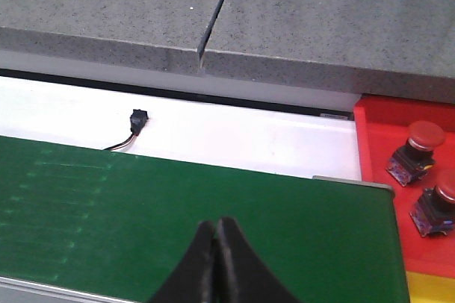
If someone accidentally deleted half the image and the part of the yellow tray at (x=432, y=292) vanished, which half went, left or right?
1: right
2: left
1: right
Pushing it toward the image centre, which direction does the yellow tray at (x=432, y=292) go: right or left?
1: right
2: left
2: left
